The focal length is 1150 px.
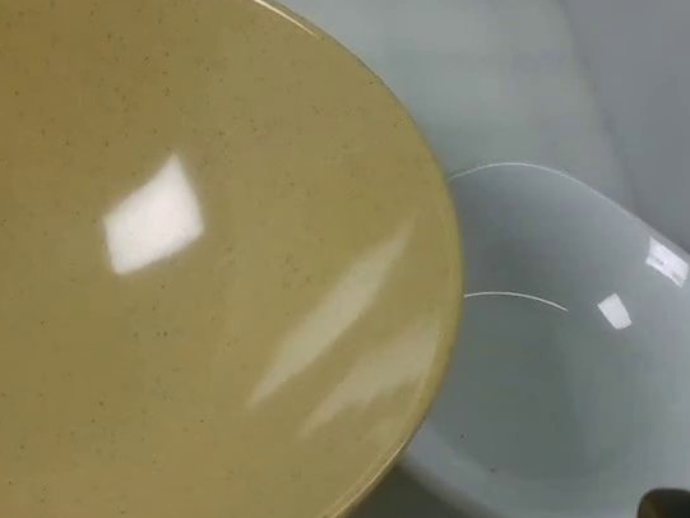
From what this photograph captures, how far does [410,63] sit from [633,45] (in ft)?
0.284

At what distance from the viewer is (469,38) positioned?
482 millimetres

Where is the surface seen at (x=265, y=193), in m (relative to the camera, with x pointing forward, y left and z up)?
(0.339, 0.023, 0.019)

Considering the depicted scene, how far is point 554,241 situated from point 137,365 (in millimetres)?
143

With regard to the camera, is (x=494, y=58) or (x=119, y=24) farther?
(x=494, y=58)

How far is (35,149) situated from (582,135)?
0.213 metres

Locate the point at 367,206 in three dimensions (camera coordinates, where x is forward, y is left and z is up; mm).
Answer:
(313, -6, 14)

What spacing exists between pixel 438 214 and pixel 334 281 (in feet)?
0.124

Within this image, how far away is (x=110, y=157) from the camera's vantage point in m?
0.352

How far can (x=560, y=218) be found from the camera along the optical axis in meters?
0.382

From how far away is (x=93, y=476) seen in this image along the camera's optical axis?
312mm

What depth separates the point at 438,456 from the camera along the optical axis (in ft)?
1.066

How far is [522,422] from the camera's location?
0.352 metres

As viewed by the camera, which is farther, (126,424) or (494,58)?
(494,58)

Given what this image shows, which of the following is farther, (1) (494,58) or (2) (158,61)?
(1) (494,58)

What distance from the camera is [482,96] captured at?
0.459 m

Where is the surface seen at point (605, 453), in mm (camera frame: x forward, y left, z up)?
(346, -78, -58)

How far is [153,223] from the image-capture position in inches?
13.87

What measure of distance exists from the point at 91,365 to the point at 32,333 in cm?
2.1

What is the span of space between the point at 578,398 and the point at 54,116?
18.3 centimetres

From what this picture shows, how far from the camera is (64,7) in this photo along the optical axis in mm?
342
